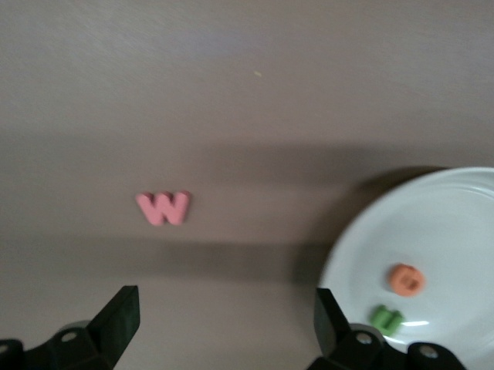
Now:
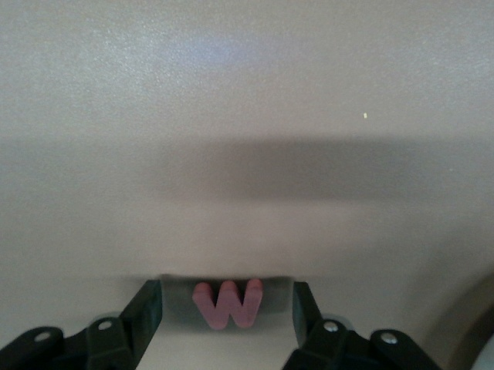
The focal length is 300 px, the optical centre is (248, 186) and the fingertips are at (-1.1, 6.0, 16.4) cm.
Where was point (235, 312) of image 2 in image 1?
[168, 212]
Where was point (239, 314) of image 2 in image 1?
[170, 212]
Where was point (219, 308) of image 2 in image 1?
[156, 208]
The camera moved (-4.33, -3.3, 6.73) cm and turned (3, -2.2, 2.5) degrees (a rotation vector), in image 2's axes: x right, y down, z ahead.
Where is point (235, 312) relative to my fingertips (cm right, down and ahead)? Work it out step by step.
In image 1: (168, 212)
Lens distortion: small
Corrected for the turn = (168, 212) rotated by (-3, 2.2, -2.5) degrees = (181, 231)
Shift in y = 231 − 312 = -81 px
Pixels from centre = 231 − 186 = 45 px
Depth = (focal length × move down − pixels from centre × move ahead) / shift = (300 × (-3.3) − 45 × 6.73) / (-81) = (-990 − 302.85) / (-81) = -1292.85 / (-81) = 16.0 cm
Right of the camera = (x − centre x) × depth / focal length = (235 − 248) × 16.0 / 300 = -0.7 cm
Down from the camera = (y − centre y) × depth / focal length = (312 − 186) × 16.0 / 300 = 6.7 cm
From the fingertips = (right, down, depth) − fingertips = (-0.7, 6.7, 16.0) − (-1.1, 6.0, 16.4) = (0.4, 0.7, -0.4) cm
Would the fingertips close on that exact spot? yes
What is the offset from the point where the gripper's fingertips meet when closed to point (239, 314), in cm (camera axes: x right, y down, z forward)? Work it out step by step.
In image 1: (170, 212)
Lens distortion: small
Corrected for the turn = (170, 212) rotated by (-3, 2.2, -2.5) degrees = (183, 231)
Shift in y = 231 − 314 = -83 px
Pixels from centre = 231 − 186 = 45 px
Depth = (focal length × move down − pixels from centre × move ahead) / shift = (300 × (-3.3) − 45 × 6.73) / (-83) = (-990 − 302.85) / (-83) = -1292.85 / (-83) = 15.6 cm
Right of the camera = (x − centre x) × depth / focal length = (239 − 248) × 15.6 / 300 = -0.5 cm
Down from the camera = (y − centre y) × depth / focal length = (314 − 186) × 15.6 / 300 = 6.7 cm
From the fingertips = (right, down, depth) − fingertips = (-0.5, 6.7, 15.6) − (-1.1, 6.0, 16.4) = (0.6, 0.7, -0.8) cm
Would the fingertips close on that exact spot? yes
